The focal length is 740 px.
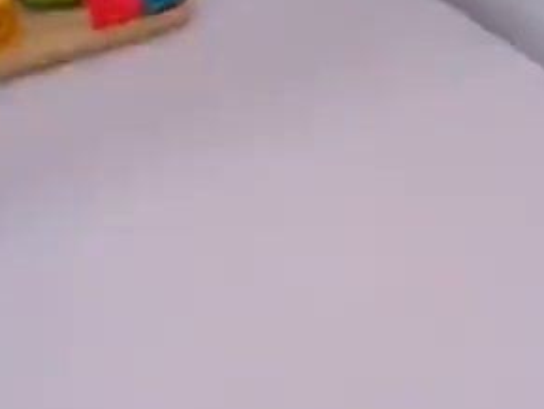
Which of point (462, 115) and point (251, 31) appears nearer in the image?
point (462, 115)

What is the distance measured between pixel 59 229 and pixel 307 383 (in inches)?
6.01

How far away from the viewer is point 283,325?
1.075ft

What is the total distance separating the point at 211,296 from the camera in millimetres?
341

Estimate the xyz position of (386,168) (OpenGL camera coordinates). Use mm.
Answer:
(63, 19, -405)

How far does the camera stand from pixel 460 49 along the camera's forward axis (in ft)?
1.614

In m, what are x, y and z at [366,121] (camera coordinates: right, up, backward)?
(0.055, 0.048, -0.436)

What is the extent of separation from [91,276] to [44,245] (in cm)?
3.3

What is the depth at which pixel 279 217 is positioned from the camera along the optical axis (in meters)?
0.378

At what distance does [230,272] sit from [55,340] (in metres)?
0.084

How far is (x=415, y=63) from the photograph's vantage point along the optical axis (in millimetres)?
481

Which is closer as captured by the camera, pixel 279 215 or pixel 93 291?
pixel 93 291

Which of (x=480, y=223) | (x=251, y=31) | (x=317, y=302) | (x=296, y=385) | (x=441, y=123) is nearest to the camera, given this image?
(x=296, y=385)

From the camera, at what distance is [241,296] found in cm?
34.0

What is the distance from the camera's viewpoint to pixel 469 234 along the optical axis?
0.367m

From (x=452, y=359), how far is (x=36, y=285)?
193 mm

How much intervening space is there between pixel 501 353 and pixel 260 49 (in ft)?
0.870

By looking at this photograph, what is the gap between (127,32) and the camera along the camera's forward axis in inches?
19.33

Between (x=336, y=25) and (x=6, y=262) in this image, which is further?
(x=336, y=25)

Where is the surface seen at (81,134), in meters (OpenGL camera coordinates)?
(-0.107, 0.039, -0.429)

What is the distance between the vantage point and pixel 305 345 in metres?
0.320

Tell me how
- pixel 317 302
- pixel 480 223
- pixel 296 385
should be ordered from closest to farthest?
pixel 296 385, pixel 317 302, pixel 480 223

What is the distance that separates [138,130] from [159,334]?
0.482ft
